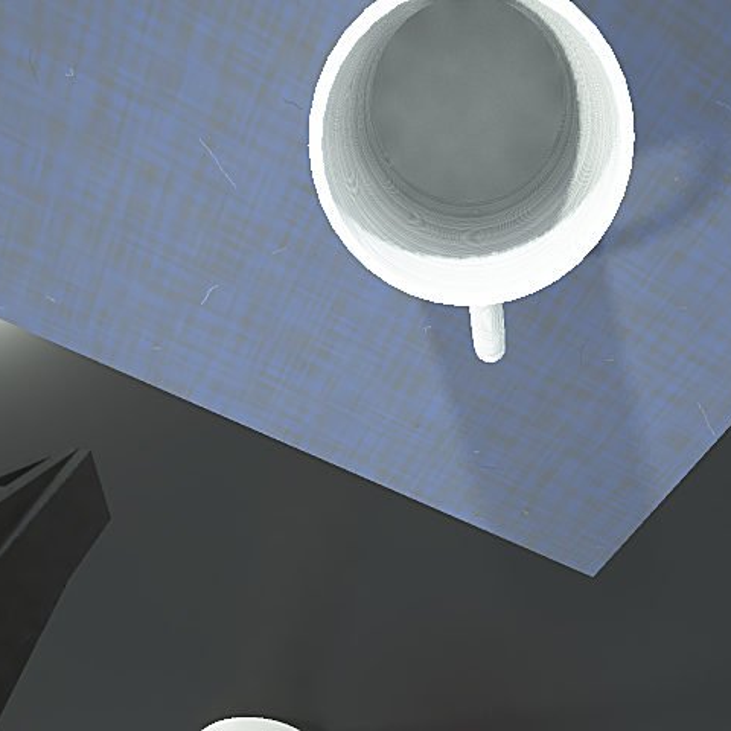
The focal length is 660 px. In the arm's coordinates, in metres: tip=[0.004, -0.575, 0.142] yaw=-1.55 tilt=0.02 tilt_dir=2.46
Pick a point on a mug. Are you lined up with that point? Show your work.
Mug: pixel (471, 148)
Spot straight below the gripper: (457, 172)
Gap right in the picture ≈ 0.005 m
Gap up in the picture ≈ 0.009 m
Picture right, in the arm's axes = (cos(yaw), sin(yaw)) = (cos(-1.55), sin(-1.55)) = (0.021, -1.000)
Picture up, in the arm's axes = (-sin(yaw), cos(yaw)) = (1.000, 0.021)
Move = gap right × picture right + gap up × picture up = 0.005 × (0.021, -1.000) + 0.009 × (1.000, 0.021) = (0.009, -0.005) m
New position = tip + move = (0.004, -0.575) + (0.009, -0.005) = (0.013, -0.580) m
Length of the move = √(0.009² + (-0.005)²) = 0.010 m
Lined up (within 0.02 m)? 0.010 < 0.02, so yes
